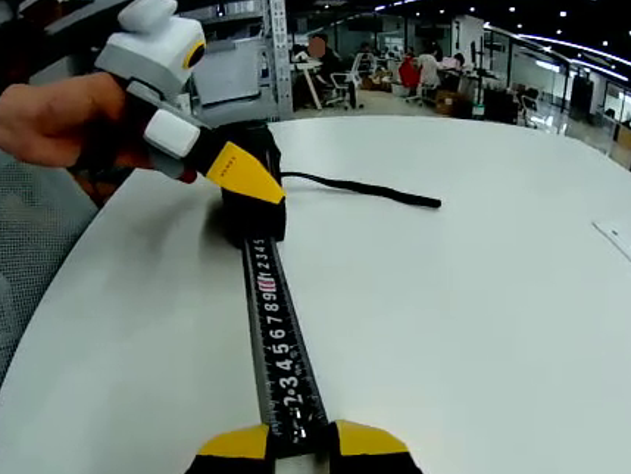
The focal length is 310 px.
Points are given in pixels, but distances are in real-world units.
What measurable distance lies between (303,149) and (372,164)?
10.7cm

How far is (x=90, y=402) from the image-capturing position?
121mm

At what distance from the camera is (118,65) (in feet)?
0.555

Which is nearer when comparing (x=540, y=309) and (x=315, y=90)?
(x=540, y=309)

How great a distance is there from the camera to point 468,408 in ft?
0.391

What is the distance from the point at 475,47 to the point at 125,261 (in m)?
6.212

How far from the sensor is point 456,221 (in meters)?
0.257

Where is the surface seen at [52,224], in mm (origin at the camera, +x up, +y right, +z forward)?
(25, -291, 255)

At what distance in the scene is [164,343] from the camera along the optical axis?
159 mm

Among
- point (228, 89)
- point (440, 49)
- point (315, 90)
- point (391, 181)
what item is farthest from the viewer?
point (440, 49)

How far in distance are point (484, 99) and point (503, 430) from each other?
4.967m

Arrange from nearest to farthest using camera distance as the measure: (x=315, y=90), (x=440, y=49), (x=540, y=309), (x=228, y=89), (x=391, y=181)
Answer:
(x=540, y=309) < (x=391, y=181) < (x=228, y=89) < (x=315, y=90) < (x=440, y=49)

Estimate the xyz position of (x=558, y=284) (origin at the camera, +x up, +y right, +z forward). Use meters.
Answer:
(-0.030, 0.187, 0.184)

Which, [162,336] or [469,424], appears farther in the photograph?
[162,336]

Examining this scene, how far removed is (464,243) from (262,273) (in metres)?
0.158

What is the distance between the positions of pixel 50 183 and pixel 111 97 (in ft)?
0.613

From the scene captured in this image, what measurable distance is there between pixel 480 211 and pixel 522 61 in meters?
6.179

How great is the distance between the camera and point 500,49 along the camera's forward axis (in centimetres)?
416.4

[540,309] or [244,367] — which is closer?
[244,367]

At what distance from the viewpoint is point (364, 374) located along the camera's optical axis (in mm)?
141

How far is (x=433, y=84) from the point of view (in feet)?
14.208

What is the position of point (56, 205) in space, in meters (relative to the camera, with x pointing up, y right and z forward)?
(0.049, -0.298, 0.268)

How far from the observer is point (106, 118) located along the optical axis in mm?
181
